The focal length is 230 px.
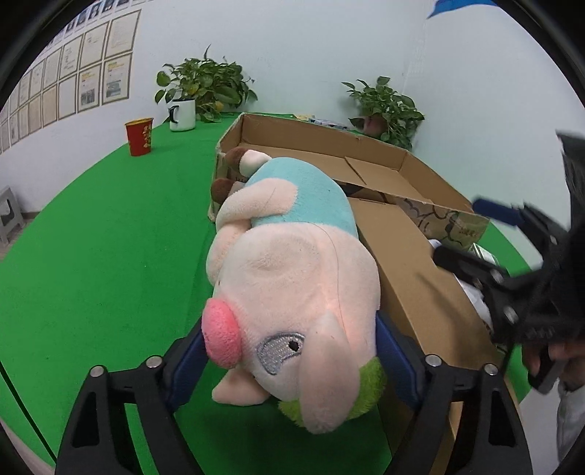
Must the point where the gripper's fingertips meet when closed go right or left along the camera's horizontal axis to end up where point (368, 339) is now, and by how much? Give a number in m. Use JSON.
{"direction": "right", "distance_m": 0.034}

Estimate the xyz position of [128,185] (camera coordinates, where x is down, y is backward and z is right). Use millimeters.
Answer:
(-118, -299, -294)

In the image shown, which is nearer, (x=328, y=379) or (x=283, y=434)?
(x=328, y=379)

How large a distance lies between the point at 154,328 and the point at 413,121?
1.253 m

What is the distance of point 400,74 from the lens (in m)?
0.880

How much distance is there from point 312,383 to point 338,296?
0.038 m

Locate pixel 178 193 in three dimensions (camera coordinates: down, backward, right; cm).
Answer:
(-9.2, -30.2, -18.0)

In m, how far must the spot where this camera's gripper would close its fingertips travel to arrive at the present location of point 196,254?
0.141

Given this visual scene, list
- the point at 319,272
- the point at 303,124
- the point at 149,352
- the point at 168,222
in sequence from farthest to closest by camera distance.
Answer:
the point at 303,124 → the point at 168,222 → the point at 149,352 → the point at 319,272

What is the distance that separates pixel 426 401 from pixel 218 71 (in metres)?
1.161

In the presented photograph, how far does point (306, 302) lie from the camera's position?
9.1 centimetres

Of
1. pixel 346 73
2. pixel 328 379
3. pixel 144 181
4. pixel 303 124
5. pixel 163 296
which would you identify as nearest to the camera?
pixel 328 379

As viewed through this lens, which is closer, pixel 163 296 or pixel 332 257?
pixel 332 257

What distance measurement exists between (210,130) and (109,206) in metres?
0.515

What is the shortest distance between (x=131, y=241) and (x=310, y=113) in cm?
118.6

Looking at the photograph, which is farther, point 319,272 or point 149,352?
point 149,352

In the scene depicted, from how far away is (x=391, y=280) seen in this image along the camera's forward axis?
144 mm

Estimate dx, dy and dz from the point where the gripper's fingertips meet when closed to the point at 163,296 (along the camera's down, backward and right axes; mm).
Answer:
(4, -43, -119)

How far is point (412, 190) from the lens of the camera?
0.454 metres

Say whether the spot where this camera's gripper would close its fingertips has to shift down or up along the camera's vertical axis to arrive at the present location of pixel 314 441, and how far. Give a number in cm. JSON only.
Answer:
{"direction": "down", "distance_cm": 9.2}

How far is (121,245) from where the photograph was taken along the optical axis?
20.2 centimetres

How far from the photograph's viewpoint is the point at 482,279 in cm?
8.6

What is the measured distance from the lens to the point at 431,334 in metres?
0.115

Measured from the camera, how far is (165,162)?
389mm

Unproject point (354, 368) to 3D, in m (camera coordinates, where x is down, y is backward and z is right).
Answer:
(0.049, -0.082, 0.025)

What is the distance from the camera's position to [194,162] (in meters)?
0.401

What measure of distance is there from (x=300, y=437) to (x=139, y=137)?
59.5 cm
